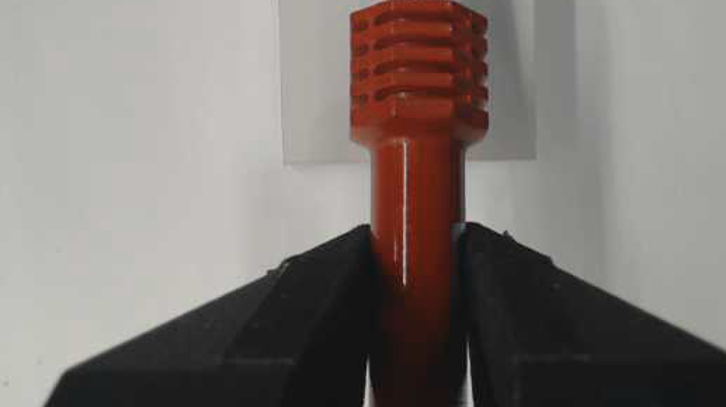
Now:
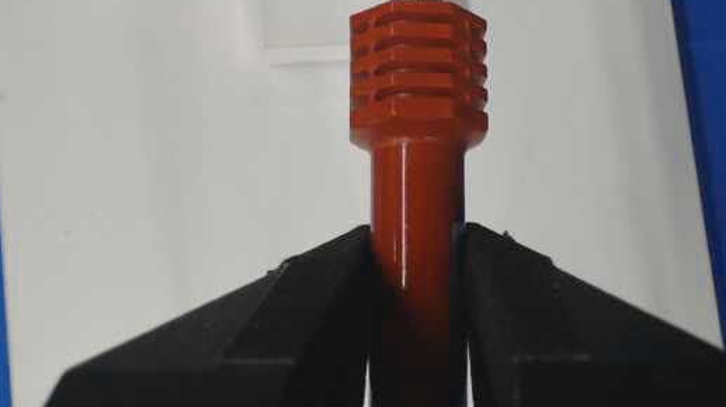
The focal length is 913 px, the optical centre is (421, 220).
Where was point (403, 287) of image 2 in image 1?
moved
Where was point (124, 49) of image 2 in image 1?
[86, 124]
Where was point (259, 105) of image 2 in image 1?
[272, 213]
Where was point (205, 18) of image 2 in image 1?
[202, 83]
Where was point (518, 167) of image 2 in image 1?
hidden
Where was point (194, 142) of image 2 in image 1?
[181, 261]
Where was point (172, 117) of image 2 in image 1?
[151, 224]
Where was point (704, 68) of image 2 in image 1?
out of view
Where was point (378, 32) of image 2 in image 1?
moved
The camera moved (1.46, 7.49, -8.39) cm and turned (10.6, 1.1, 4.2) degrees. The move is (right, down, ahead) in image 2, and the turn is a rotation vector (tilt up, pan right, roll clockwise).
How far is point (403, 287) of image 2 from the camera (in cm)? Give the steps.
In image 1: it moved, so can't triangulate
Estimated depth ≈ 14.9 cm
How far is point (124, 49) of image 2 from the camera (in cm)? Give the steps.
In image 1: (86, 124)
Lens distortion: small
Without the rotation = (86, 124) rotated by (-10.6, -1.1, -4.2) degrees = (66, 319)
Disparity in y = 319 - 49 = 270 px
Pixels from centre = 319 - 220 = 99 px
Depth = (focal length * move down - pixels from centre * move ahead) / disparity = (913 * 7.49 - 99 * (-8.39)) / 270 = (6838.37 - (-830.61)) / 270 = 7668.98 / 270 = 28.4 cm
